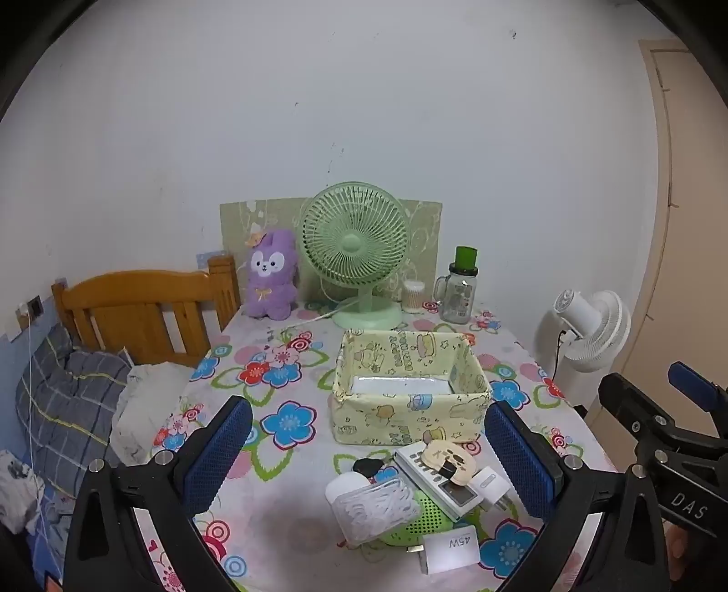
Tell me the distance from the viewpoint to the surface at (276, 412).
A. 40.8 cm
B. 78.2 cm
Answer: A. 40.8 cm
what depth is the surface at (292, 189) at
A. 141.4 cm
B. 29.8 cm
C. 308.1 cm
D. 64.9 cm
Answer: D. 64.9 cm
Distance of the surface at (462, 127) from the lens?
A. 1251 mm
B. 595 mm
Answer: B. 595 mm
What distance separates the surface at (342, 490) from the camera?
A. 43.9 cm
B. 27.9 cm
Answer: B. 27.9 cm
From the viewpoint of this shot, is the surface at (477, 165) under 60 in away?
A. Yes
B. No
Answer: A. Yes
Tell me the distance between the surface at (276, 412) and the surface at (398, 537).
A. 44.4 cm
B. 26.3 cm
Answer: B. 26.3 cm
